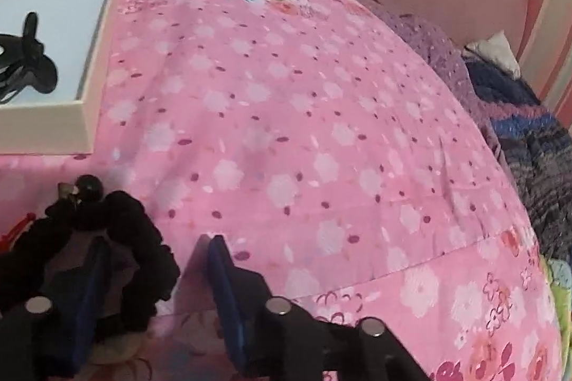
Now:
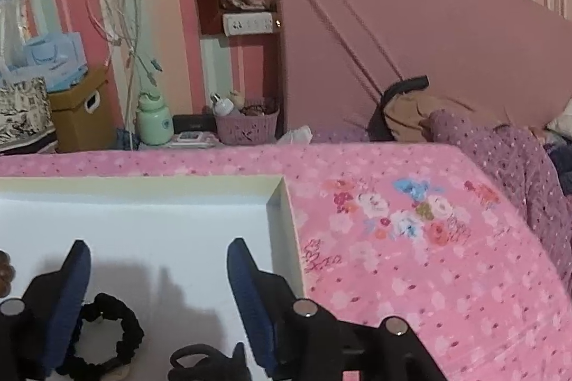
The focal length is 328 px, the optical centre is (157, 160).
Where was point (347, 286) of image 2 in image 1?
[167, 16]
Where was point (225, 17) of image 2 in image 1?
out of view
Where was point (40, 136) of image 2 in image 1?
out of view
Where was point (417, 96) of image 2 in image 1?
out of view
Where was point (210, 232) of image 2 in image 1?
out of view
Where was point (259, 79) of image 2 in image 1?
out of view
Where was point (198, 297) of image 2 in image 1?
hidden
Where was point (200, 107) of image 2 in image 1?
out of view
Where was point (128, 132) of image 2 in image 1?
hidden
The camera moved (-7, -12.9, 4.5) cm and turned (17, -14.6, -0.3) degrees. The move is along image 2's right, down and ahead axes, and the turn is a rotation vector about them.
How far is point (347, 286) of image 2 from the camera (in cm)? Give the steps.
In image 1: (167, 16)
Lens distortion: too large to triangulate
Depth by eye ≈ 19.9 cm
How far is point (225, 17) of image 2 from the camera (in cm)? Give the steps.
In image 1: out of view, so can't triangulate
Depth by eye ≈ 85.1 cm
